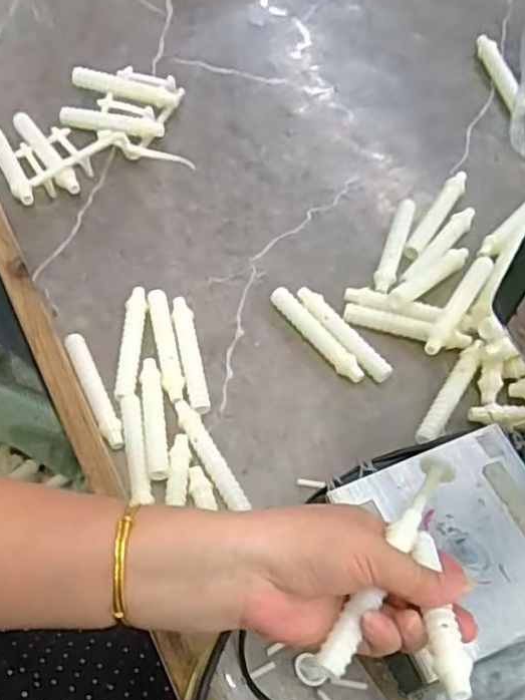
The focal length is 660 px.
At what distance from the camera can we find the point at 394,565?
0.288 metres

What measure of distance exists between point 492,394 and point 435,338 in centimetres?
5.7

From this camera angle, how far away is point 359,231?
0.574m

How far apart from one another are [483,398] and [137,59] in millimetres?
446

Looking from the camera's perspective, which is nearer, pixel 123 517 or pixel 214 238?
pixel 123 517

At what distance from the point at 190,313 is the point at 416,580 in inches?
10.96

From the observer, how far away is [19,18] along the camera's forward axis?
0.681 m

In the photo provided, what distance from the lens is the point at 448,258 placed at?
1.791 ft

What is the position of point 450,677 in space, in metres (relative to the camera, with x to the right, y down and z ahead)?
(0.080, 0.140, 0.265)

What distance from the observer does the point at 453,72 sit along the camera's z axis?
686 mm

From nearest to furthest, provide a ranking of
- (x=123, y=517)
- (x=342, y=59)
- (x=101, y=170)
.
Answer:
(x=123, y=517) < (x=101, y=170) < (x=342, y=59)

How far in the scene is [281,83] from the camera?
674 mm

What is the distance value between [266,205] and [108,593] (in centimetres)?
38.5

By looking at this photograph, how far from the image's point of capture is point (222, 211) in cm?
58.0

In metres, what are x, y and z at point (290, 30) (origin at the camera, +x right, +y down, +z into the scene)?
(0.023, -0.289, 0.706)

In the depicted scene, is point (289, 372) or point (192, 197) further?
point (192, 197)

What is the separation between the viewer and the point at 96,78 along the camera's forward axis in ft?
2.055

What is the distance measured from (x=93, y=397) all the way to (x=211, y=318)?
11.2 cm

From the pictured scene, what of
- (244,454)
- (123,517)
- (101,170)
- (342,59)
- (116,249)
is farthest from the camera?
(342,59)

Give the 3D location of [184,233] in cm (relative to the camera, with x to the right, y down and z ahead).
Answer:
(-6.5, -8.8, 56.5)

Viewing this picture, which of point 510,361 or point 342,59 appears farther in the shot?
point 342,59

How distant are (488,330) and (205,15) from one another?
43.7 cm

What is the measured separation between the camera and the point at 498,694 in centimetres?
34.8
